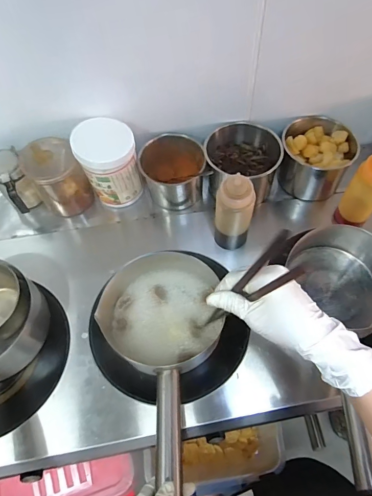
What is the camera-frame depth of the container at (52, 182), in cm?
73.8
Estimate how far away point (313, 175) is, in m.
0.729
